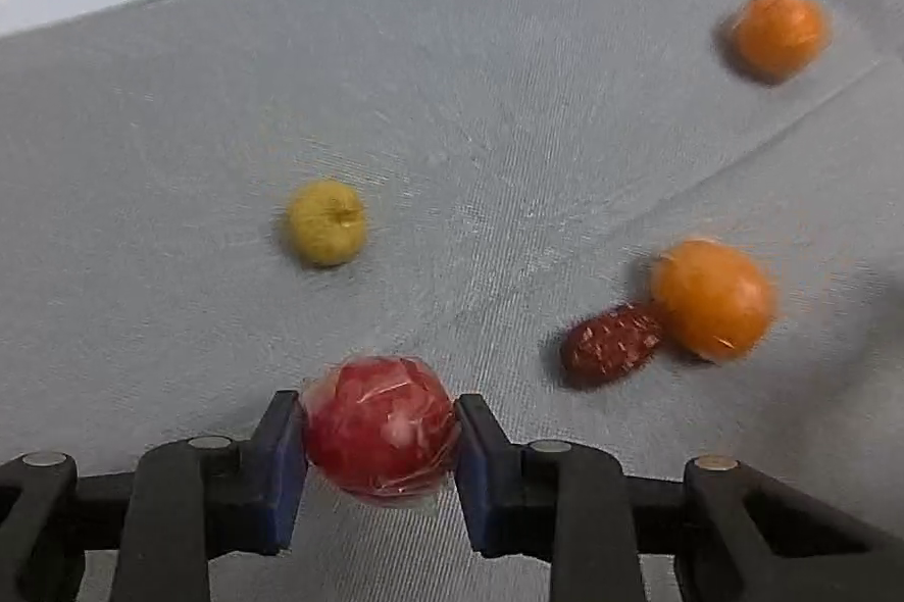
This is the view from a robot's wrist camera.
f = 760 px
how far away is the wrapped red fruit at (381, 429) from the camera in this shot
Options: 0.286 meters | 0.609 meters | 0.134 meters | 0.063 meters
0.134 meters
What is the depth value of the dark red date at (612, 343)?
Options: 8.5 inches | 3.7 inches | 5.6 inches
8.5 inches
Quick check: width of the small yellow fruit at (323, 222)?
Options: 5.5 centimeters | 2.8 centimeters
2.8 centimeters
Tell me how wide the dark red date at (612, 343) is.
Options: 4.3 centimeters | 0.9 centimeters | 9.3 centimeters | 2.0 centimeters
2.0 centimeters
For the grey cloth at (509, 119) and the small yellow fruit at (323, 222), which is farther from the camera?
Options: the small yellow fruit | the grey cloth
the grey cloth
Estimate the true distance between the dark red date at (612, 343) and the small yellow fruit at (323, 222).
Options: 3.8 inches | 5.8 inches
3.8 inches
